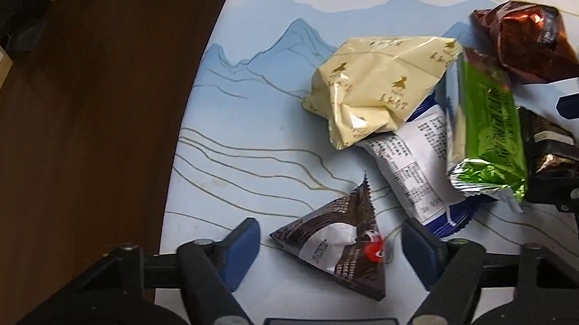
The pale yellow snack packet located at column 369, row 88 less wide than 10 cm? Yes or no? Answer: Yes
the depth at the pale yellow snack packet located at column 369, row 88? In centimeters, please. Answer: 16.2 cm
